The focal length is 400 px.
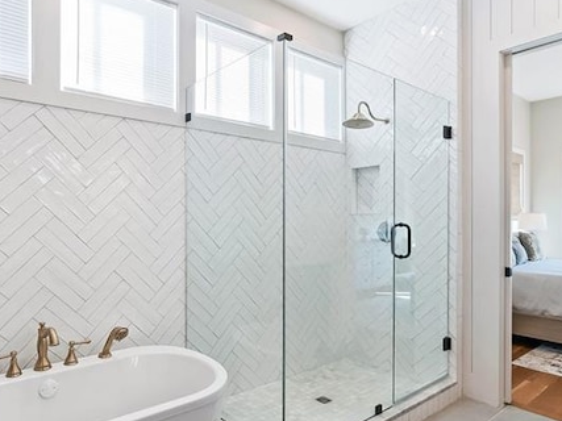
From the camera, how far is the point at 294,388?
2685 millimetres

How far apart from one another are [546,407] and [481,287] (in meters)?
0.90

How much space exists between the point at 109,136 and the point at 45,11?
2.28 feet

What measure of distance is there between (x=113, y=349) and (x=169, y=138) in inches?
52.7

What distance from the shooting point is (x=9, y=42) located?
2.00 meters

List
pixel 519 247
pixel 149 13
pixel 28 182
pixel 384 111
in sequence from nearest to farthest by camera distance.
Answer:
pixel 28 182 < pixel 149 13 < pixel 384 111 < pixel 519 247

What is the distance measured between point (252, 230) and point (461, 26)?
2123 millimetres

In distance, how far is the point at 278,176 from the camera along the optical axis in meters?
2.63

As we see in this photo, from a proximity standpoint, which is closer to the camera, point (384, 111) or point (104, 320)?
point (104, 320)

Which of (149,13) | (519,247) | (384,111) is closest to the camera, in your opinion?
(149,13)

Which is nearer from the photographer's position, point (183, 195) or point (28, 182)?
point (28, 182)

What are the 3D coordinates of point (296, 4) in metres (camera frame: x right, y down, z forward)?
(0.11, -1.63, 3.29)

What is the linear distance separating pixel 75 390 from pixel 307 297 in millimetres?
1608

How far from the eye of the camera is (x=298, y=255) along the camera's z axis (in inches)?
109

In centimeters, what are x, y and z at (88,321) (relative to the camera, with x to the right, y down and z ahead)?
(-108, 63, 216)

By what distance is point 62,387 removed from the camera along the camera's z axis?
6.11 feet

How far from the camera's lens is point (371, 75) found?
3216mm

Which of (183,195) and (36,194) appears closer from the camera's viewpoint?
(36,194)

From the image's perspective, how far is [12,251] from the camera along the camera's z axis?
1927mm

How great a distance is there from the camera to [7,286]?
190cm

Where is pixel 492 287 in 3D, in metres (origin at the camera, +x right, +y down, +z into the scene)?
(1.46, 0.54, 2.87)

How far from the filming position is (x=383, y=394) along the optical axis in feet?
8.76

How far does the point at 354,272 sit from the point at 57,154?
2.21m
